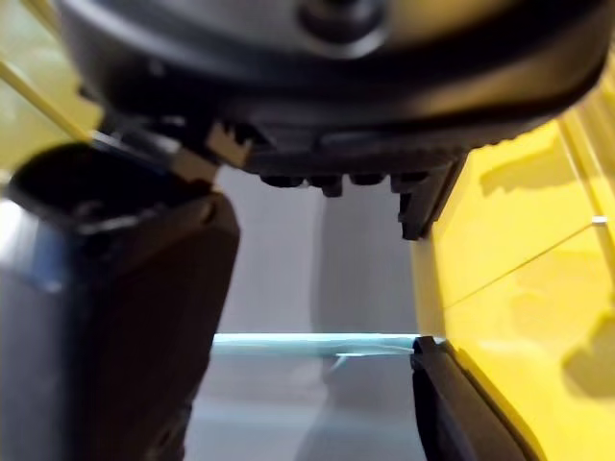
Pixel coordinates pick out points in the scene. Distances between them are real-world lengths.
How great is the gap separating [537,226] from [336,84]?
18.4 cm

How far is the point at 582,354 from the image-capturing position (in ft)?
0.450

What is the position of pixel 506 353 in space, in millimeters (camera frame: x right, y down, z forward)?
(128, 78, 195)

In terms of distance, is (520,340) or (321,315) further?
(321,315)

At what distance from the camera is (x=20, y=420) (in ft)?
0.163

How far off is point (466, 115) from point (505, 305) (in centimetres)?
19.0

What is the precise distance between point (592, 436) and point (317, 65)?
19.6cm

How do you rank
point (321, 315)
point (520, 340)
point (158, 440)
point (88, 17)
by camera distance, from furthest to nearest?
point (321, 315), point (520, 340), point (158, 440), point (88, 17)

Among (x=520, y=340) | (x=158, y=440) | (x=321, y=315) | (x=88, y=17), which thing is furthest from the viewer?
(x=321, y=315)

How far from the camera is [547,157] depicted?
179 mm

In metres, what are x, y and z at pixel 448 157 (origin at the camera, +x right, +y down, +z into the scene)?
(0.032, -0.019, 0.070)

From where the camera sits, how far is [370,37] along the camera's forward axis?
46mm

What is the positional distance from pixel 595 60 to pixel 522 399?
19.7 centimetres

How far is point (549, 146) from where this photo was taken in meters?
0.179

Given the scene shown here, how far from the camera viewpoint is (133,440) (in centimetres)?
6.4

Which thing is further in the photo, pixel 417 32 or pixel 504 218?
pixel 504 218

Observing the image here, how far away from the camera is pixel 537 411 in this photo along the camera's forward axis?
0.530 feet

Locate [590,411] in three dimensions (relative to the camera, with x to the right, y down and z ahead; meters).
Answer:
(0.127, 0.081, 0.131)

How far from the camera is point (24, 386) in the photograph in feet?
0.159

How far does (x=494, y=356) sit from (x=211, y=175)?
0.762 ft

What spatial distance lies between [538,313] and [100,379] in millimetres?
201

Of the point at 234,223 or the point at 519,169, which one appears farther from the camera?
the point at 519,169

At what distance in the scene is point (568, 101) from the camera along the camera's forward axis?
54 millimetres
